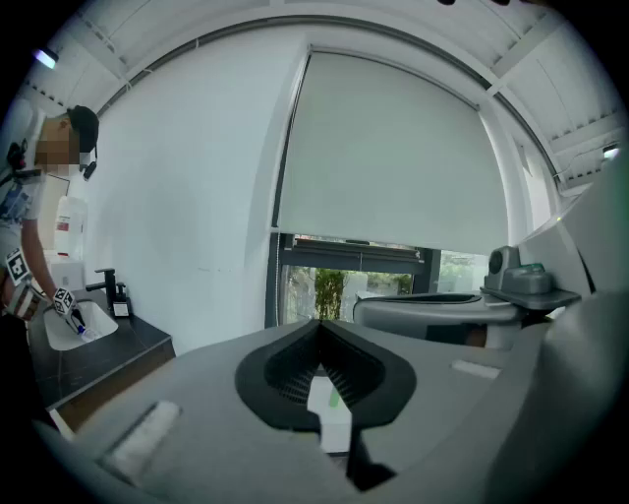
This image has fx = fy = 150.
pixel (309, 162) vs pixel (253, 339) closest = Pixel (253, 339).
distance pixel (309, 162) to pixel (362, 136) = 28.8 centimeters.
distance from camera to pixel (271, 266) = 59.7 centimeters.
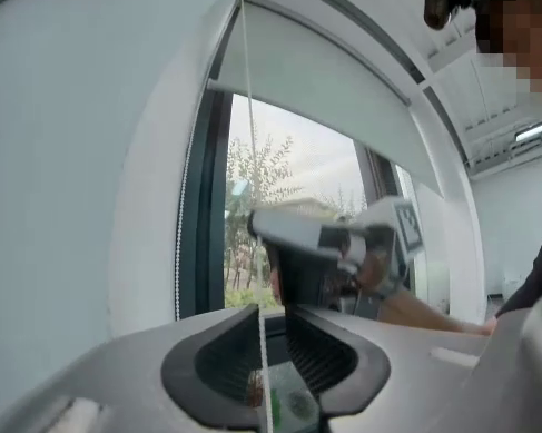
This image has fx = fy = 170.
pixel (219, 115) vs pixel (203, 165) closest = Pixel (203, 165).
distance pixel (203, 165) to pixel (386, 279) = 36.2 centimeters.
distance from camera to pixel (190, 268) = 25.5 centimeters.
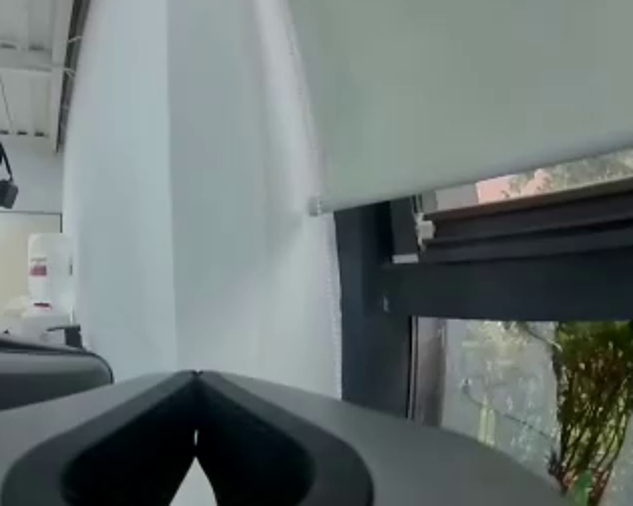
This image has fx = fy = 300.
pixel (13, 109) vs pixel (13, 137) closest = Pixel (13, 109).
distance pixel (400, 93) to pixel (326, 243) = 19.3 centimeters.
distance from camera to pixel (326, 243) = 39.8 centimeters.
